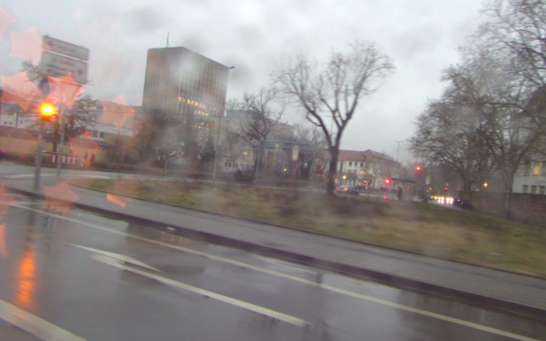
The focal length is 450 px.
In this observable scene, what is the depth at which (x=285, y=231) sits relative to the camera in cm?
1242

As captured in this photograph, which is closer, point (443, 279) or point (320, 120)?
point (443, 279)

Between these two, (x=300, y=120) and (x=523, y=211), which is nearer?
(x=300, y=120)

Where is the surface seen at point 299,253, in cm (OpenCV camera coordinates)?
(56, 170, 952)

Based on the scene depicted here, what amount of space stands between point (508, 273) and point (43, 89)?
15595mm

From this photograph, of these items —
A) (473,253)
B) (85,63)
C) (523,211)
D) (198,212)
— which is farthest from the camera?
(523,211)

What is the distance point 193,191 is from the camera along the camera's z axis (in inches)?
761

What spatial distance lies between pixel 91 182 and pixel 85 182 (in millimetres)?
612

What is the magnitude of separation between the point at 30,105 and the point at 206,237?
9.69 metres

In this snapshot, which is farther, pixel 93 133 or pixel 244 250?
pixel 93 133

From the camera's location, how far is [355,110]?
3174 centimetres

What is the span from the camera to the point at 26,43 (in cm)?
1589

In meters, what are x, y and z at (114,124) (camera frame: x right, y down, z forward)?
(-6.09, -1.69, 17.54)

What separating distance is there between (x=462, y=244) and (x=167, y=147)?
5379cm

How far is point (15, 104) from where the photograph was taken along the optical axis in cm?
1606

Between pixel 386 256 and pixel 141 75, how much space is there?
12.0m

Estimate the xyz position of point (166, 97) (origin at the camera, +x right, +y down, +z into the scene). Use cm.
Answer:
(-417, -273, 1792)

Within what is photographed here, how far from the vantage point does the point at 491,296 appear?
7.54 meters

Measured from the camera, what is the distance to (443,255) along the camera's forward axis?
10.8 meters

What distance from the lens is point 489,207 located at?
45710 mm

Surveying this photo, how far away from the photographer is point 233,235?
1081 centimetres

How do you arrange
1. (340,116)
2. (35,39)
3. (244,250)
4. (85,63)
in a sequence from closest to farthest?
(244,250) < (35,39) < (85,63) < (340,116)

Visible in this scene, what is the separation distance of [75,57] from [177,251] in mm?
11275
